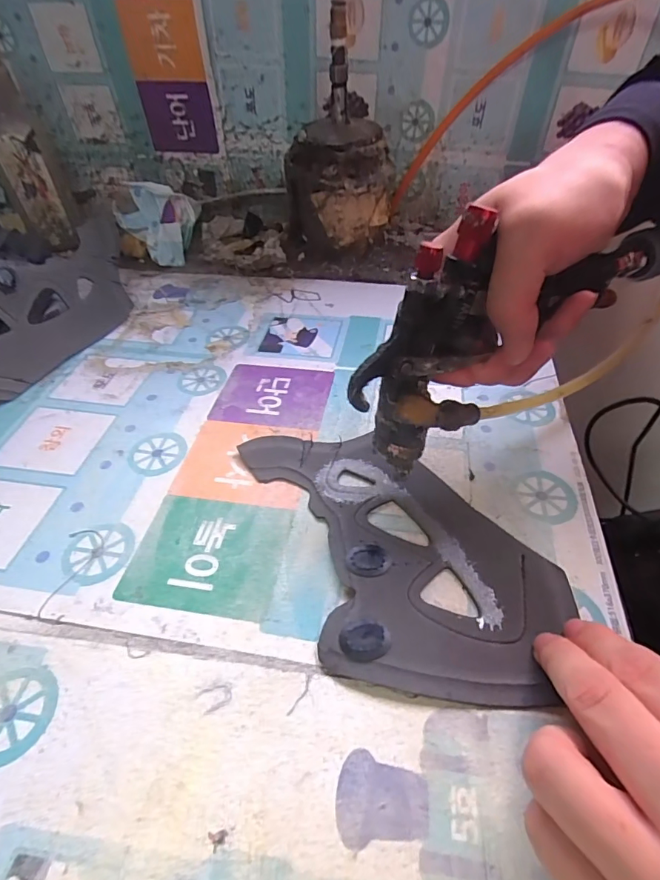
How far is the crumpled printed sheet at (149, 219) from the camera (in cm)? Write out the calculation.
Edge pixels: (158, 183), (158, 265)
Real size ≈ 9.3 cm
Size in the image = 265 - 183 = 82 px
Focal length ≈ 460 px
Distance from the camera = focal length × real size / size in the image = 460 × 9.3 / 82 = 52.2 cm
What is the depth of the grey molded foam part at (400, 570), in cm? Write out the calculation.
Edge pixels: (238, 447), (557, 703)
Real size ≈ 23.7 cm
Size in the image = √((557 - 238)² + (703 - 447)²) = 409 px
Distance from the camera = focal length × real size / size in the image = 460 × 23.7 / 409 = 26.7 cm
